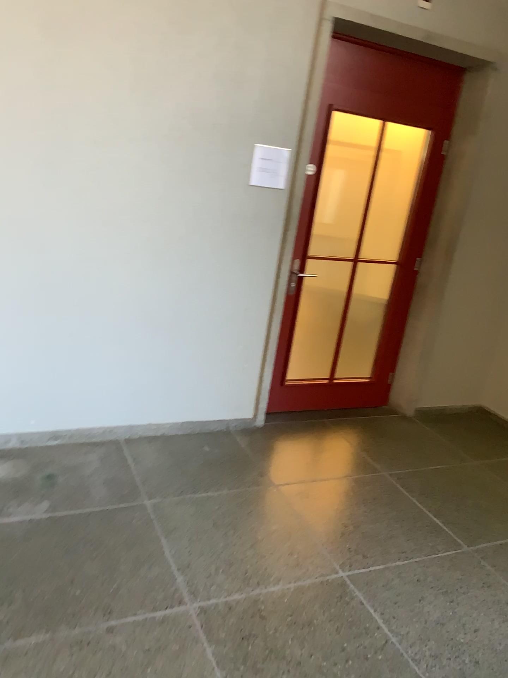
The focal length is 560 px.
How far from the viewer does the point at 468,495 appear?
10.4ft

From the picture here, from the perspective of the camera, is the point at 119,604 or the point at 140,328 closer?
the point at 119,604

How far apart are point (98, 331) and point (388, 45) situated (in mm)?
2307

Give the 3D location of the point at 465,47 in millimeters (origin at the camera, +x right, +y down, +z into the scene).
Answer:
(1264, -1686, 3340)

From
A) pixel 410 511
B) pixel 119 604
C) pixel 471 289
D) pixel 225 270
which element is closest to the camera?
pixel 119 604

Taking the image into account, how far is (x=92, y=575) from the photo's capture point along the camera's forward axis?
7.22 feet

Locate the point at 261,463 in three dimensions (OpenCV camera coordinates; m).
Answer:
(0.05, 0.75, 3.21)

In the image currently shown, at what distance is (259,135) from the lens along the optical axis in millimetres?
3043

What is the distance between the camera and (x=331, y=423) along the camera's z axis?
12.7ft

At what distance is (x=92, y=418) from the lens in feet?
10.4

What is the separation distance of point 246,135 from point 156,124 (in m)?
0.49

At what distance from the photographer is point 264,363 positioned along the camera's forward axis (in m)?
3.52

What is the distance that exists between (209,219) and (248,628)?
6.54 feet

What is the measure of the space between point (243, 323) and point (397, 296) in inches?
49.4

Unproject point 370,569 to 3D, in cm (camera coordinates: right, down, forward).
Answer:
(51, 104, 246)

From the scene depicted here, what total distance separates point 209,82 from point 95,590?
2381 millimetres

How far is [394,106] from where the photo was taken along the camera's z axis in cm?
349

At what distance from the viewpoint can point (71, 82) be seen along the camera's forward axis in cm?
258

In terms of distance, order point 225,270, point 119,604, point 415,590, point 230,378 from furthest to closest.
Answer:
point 230,378
point 225,270
point 415,590
point 119,604

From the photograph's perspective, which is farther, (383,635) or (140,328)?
(140,328)

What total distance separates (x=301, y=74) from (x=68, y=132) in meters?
1.27

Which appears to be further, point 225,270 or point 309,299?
point 309,299

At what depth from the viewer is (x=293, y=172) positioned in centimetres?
318
